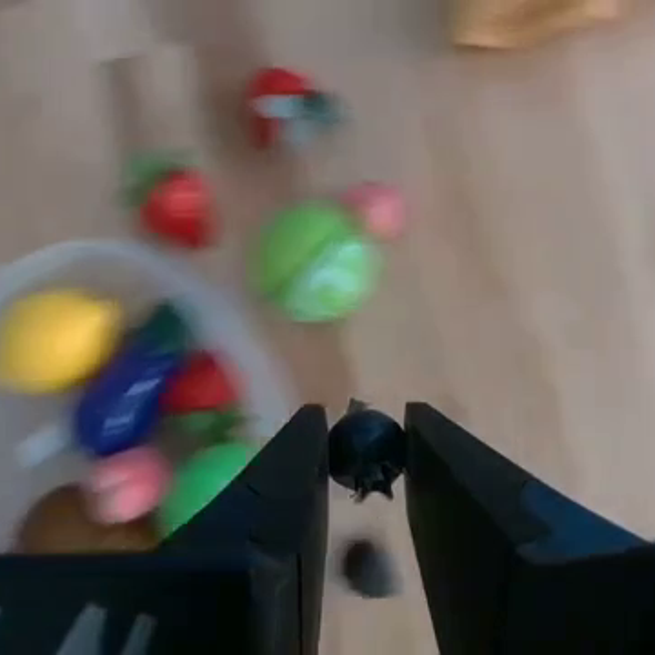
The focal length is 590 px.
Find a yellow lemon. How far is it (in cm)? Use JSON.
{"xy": [59, 328], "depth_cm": 23.5}
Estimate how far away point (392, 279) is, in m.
0.27
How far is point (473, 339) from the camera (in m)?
0.27
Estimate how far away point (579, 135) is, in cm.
26.7
